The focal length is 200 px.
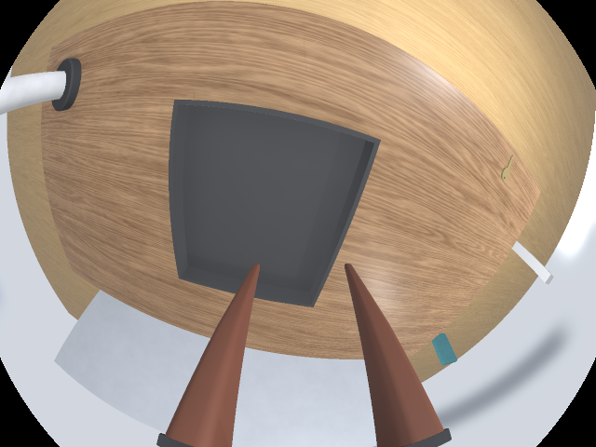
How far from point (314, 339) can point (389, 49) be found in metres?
0.478

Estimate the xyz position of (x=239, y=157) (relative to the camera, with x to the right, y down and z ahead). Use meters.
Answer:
(-0.060, -0.068, 0.197)

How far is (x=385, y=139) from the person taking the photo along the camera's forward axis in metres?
0.189

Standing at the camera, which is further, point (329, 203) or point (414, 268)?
point (414, 268)

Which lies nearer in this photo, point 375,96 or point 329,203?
point 375,96

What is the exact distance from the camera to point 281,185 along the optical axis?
213 millimetres

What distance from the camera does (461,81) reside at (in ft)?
2.195

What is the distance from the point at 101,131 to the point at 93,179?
8.1 centimetres

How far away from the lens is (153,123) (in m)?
0.174

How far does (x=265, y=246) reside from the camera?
0.820ft

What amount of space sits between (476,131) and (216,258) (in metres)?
0.392

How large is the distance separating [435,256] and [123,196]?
480mm

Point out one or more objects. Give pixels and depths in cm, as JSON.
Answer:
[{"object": "key", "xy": [507, 169], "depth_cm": 18.9}, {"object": "tray", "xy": [262, 196], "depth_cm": 21.8}]

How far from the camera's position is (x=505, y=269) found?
1396 mm

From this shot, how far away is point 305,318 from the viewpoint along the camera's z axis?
329 mm

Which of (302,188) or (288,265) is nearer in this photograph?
(302,188)

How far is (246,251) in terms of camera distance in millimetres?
254

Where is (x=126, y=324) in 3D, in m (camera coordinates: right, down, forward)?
(-0.540, 0.317, 0.420)
